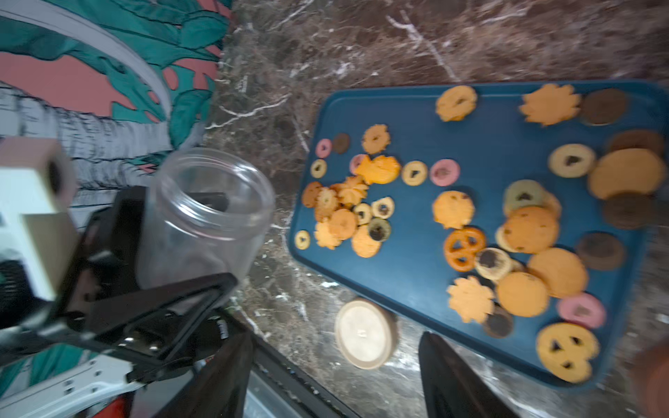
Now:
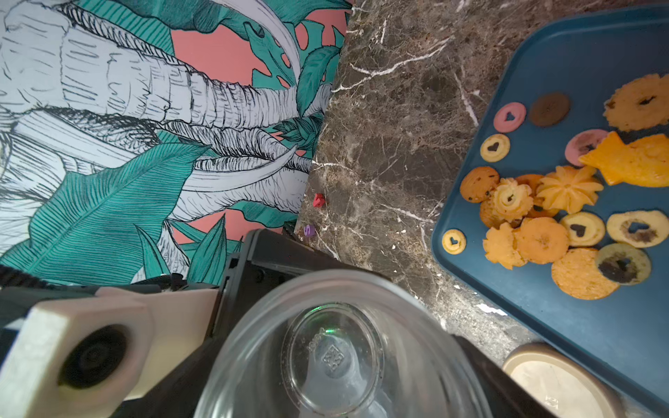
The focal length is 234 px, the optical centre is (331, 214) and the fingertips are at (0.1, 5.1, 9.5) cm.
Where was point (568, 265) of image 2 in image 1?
[358, 237]
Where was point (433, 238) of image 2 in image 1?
[289, 240]
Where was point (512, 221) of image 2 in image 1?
[329, 215]
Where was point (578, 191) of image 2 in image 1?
[355, 190]
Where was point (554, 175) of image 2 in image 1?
[345, 182]
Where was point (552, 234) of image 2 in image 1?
[348, 219]
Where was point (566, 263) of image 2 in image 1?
[357, 236]
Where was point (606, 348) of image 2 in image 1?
[381, 284]
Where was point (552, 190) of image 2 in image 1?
[344, 191]
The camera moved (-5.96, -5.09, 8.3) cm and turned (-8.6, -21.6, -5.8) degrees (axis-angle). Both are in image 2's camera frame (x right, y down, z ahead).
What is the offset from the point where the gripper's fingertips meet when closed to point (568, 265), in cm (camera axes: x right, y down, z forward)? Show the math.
Match in image 1: (358, 237)
Lens distortion: small
Without the rotation = (358, 237) rotated by (8.6, 21.6, 5.8) degrees = (455, 210)
Parallax in x = 455 - 568 = -113 px
Pixels from centre = 455 - 331 = 124 px
Depth = (focal length · move right - pixels from centre · move ahead) / parallax = (234 · (-5.96) - 124 · 8.3) / (-113) = (-1394.64 - 1029.2) / (-113) = -2423.84 / (-113) = 21.4 cm
Right of the camera ≈ 21.7 cm
Down from the camera ≈ 4.3 cm
From the fingertips = (right, down, depth) - fingertips = (21.7, 4.3, 21.4) - (0.1, 5.1, 9.5) = (21.6, -0.8, 11.9) cm
Would the fingertips close on that exact spot? no
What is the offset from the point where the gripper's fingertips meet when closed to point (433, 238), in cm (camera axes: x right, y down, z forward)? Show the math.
Match in image 1: (289, 240)
Lens distortion: small
Without the rotation = (289, 240) rotated by (8.6, 21.6, 5.8) degrees = (378, 205)
Parallax in x = 378 - 433 = -55 px
Pixels from centre = 378 - 331 = 47 px
Depth = (focal length · move right - pixels from centre · move ahead) / parallax = (234 · (-5.96) - 47 · 8.3) / (-55) = (-1394.64 - 390.1) / (-55) = -1784.74 / (-55) = 32.4 cm
Right of the camera ≈ 14.1 cm
Down from the camera ≈ 3.0 cm
From the fingertips = (right, down, depth) - fingertips = (14.1, 3.0, 32.4) - (0.1, 5.1, 9.5) = (14.0, -2.1, 22.9) cm
Would the fingertips close on that exact spot? no
